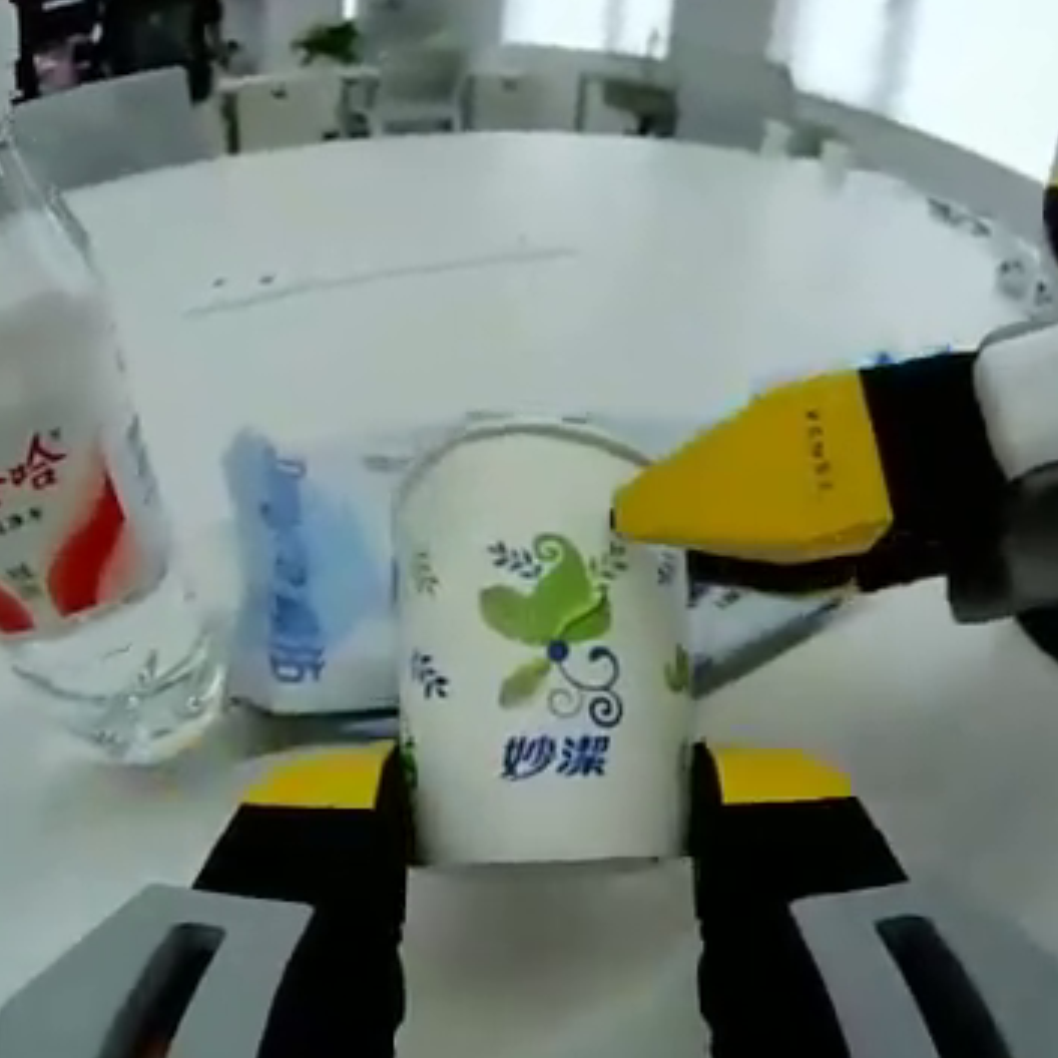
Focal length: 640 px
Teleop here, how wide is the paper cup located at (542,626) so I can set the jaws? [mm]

49 mm

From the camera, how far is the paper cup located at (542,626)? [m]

0.098 m

